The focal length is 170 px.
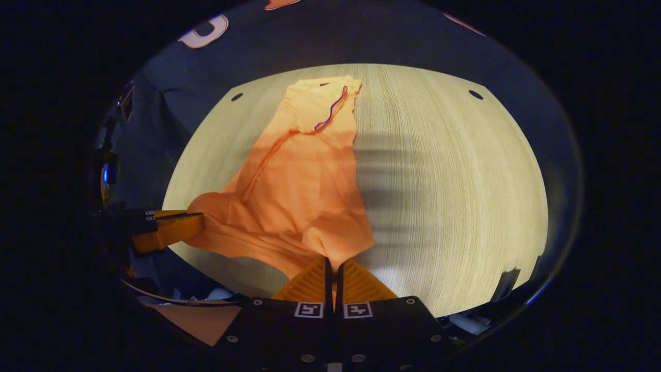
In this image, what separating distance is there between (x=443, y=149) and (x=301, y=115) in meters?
0.273

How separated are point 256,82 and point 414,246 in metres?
0.761

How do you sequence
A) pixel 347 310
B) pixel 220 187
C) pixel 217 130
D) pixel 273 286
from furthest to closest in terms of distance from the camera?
pixel 217 130 → pixel 220 187 → pixel 273 286 → pixel 347 310

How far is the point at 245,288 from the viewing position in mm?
197

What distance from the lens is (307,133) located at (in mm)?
272

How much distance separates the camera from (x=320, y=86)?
0.333 m

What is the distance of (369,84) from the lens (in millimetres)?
335

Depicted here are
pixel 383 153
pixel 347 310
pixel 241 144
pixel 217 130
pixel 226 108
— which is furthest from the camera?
pixel 226 108

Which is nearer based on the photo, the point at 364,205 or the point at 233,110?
the point at 364,205

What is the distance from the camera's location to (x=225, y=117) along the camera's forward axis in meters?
0.409

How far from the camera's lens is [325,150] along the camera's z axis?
25.3cm

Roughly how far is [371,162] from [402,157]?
50 mm

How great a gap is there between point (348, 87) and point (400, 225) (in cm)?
35.0

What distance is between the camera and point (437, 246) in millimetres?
176

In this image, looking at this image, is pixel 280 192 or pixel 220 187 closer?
pixel 280 192

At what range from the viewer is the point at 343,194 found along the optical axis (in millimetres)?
219

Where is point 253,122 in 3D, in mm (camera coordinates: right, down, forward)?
(-193, -191, 349)

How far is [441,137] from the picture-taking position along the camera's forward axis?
0.237 meters

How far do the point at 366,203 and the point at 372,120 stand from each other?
181 millimetres

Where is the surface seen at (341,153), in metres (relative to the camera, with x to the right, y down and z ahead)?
(0.015, -0.063, 0.246)

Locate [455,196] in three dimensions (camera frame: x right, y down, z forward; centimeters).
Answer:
(18.4, 1.1, 19.5)

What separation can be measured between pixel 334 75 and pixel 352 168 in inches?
15.53

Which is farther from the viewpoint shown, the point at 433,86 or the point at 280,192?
the point at 433,86
